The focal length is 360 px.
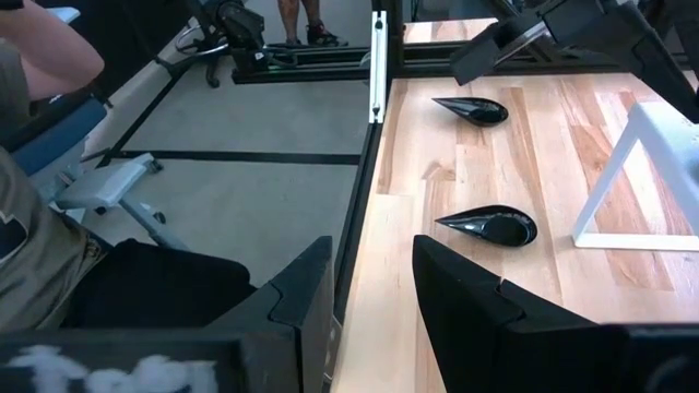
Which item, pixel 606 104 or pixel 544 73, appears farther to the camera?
pixel 544 73

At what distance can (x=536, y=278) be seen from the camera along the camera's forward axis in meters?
0.32

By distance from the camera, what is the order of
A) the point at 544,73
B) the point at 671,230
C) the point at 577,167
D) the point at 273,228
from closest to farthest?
1. the point at 671,230
2. the point at 577,167
3. the point at 544,73
4. the point at 273,228

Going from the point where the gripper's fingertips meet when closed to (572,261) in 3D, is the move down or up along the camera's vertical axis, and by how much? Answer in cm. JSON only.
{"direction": "down", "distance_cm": 4.2}

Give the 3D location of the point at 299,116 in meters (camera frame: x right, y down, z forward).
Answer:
(-0.258, -0.413, 1.889)

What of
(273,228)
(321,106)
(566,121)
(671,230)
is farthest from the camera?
(321,106)

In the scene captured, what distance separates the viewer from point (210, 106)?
6.846ft

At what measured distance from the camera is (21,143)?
3.648 feet

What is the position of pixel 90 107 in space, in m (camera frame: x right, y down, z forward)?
(-0.919, -0.308, 1.256)

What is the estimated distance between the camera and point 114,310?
542 mm

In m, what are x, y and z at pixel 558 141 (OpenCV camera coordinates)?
(0.247, -0.062, 0.416)

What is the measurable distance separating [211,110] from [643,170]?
2.06 meters

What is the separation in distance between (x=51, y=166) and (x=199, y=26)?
1598mm

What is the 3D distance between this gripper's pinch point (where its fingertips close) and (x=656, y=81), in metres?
0.17

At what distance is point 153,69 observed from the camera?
2.42m

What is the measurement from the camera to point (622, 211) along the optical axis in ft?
1.13

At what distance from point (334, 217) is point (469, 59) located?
121.7 centimetres

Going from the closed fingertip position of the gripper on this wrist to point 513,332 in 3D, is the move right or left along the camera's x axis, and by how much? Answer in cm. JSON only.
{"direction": "right", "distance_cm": 1.7}

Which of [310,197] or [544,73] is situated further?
[310,197]

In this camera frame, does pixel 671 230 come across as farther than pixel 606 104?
No

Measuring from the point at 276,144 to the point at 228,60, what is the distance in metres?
1.03

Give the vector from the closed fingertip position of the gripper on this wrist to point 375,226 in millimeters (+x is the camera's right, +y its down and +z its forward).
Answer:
(18, 16, 271)

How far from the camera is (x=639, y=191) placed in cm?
35.7

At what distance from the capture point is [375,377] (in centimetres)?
28.3

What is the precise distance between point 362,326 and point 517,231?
0.560 feet

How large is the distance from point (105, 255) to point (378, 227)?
55.9 cm

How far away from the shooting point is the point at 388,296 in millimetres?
327
